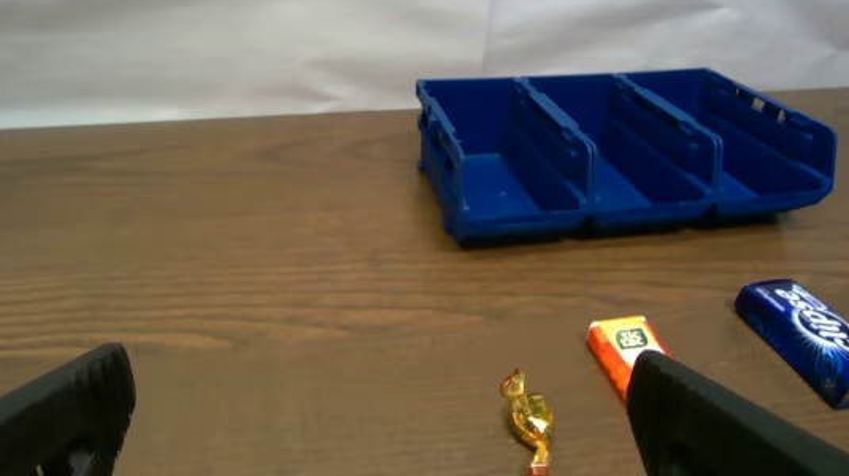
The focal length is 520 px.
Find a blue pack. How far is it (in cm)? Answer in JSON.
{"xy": [813, 340], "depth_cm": 28.5}
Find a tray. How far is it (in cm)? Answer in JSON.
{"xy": [619, 151], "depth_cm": 48.1}
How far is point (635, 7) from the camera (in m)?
0.578
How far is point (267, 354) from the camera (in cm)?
30.8
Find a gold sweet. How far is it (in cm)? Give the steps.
Position in the image: (527, 418)
Edge pixels: (512, 428), (553, 416)
Apparent size = √((553 - 512)² + (428 - 416)²) = 43 px
Physical size ≈ 2.2 cm
Distance from the camera = focal length × physical size / apparent size = 520 × 2.2 / 43 = 26.6 cm
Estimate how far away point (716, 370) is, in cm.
29.6
